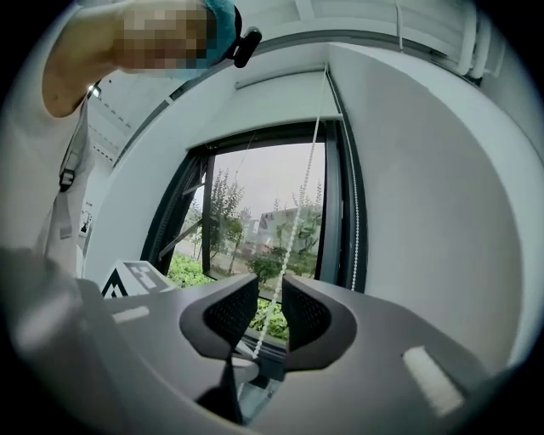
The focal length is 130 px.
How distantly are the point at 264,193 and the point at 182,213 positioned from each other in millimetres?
452

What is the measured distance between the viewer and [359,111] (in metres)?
0.24

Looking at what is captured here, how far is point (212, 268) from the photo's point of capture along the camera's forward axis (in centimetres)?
69.2

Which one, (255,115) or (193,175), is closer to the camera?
(255,115)

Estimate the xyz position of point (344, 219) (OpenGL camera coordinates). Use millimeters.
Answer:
(172, -14, -285)

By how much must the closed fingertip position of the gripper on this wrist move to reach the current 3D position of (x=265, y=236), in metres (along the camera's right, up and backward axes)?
(-0.026, -0.051, -0.478)

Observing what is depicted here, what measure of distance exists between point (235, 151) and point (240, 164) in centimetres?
9.4

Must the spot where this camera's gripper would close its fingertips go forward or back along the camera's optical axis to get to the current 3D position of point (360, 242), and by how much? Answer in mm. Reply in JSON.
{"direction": "forward", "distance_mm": 108}

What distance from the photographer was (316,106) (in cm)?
40.3

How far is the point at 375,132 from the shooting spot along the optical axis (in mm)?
171

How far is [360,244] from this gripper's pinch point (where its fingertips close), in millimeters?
205

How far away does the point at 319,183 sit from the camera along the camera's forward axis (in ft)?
1.66

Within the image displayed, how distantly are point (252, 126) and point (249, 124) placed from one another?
0.03 meters

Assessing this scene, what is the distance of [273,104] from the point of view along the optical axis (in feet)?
1.62

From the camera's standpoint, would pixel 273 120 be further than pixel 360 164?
Yes

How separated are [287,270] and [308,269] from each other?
0.09 metres

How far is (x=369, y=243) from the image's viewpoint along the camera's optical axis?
0.21 metres

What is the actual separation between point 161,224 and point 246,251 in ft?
1.42

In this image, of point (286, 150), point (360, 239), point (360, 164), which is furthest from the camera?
point (286, 150)

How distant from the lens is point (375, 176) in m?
0.19

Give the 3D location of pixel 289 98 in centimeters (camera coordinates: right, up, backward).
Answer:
(7.8, 53.8, -47.9)

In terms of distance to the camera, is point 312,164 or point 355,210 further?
point 312,164

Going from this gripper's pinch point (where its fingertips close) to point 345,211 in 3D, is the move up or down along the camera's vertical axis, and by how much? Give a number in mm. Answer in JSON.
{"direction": "up", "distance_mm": 58}

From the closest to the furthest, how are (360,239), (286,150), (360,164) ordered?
(360,239) → (360,164) → (286,150)

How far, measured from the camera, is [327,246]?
10.53 inches

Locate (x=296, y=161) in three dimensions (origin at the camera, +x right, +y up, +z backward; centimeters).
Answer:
(10.4, 23.1, -54.0)

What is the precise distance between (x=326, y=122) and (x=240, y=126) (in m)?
0.35
